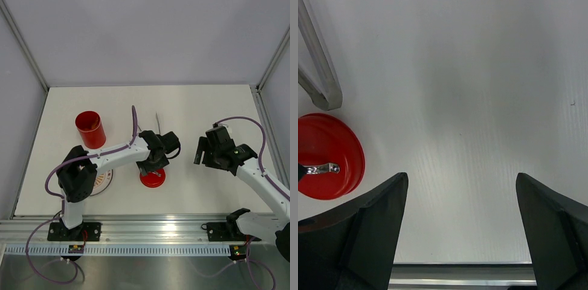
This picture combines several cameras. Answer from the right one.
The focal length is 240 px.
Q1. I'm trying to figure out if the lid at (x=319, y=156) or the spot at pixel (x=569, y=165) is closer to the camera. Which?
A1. the spot at pixel (x=569, y=165)

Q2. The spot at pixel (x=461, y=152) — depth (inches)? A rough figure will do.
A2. approximately 10 inches

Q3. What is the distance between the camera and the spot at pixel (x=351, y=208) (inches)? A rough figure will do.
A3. approximately 4 inches

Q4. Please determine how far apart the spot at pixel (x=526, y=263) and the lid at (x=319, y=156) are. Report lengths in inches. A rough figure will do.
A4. approximately 11 inches

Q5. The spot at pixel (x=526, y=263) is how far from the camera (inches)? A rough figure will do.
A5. approximately 11 inches

